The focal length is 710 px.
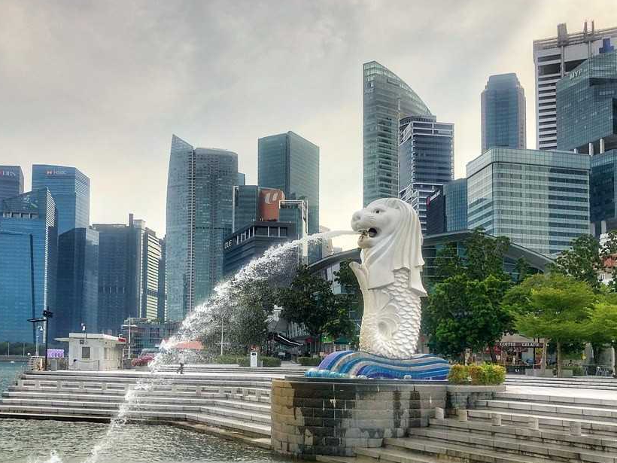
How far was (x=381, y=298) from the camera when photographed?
2392 cm

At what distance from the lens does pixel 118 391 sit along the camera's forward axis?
109ft

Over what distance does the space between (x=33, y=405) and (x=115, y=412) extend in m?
4.41

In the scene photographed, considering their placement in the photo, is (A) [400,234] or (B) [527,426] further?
(A) [400,234]

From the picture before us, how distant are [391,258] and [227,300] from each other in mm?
43813

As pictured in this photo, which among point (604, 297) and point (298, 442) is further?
point (604, 297)

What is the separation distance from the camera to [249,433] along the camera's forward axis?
25.0 meters

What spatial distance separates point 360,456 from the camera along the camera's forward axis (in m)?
19.7

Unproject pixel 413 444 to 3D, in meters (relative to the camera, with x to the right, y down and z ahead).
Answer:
(2.82, 5.73, 19.05)

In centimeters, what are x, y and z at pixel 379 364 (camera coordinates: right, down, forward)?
(223, 417, 2227)

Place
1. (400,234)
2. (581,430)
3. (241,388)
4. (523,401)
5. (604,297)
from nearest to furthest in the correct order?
(581,430) → (523,401) → (400,234) → (241,388) → (604,297)

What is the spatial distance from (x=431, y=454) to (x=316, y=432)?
12.0 ft

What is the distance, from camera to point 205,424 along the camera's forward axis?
2806cm

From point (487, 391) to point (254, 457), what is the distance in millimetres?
7221

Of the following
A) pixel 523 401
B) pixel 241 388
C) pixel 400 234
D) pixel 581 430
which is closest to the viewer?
pixel 581 430

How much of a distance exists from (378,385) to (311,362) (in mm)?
30445

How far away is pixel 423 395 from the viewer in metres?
20.7

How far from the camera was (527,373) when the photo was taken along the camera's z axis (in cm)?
4629

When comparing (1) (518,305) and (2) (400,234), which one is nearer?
(2) (400,234)

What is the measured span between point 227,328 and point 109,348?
56.8 feet

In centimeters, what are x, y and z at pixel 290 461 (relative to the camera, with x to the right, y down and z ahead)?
(-53, 659, 2024)

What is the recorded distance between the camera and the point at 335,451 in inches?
791

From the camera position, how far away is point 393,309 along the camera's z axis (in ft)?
77.8
